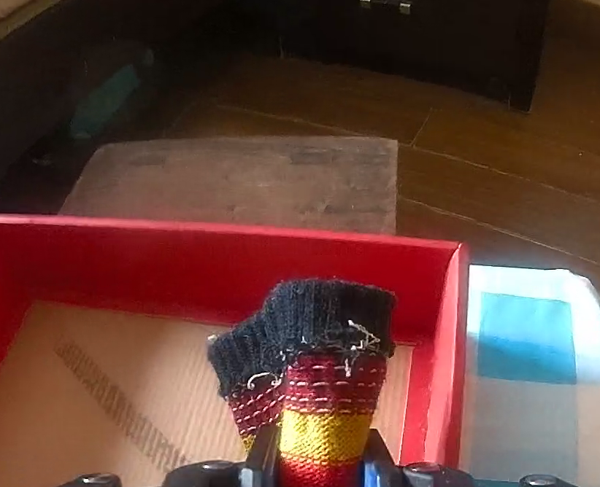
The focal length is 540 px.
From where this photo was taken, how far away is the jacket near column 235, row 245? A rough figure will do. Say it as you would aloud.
Not in this picture.
The point at column 94, row 114: more than 550 millimetres from the lens or not? (Y/N)
Y.
Give the pixel coordinates of a rolled striped sock.
column 318, row 391
What's the camera depth reading for the point at column 484, row 433? A rough figure will do. Say it as you would aloud.
Two hundred forty-one millimetres.
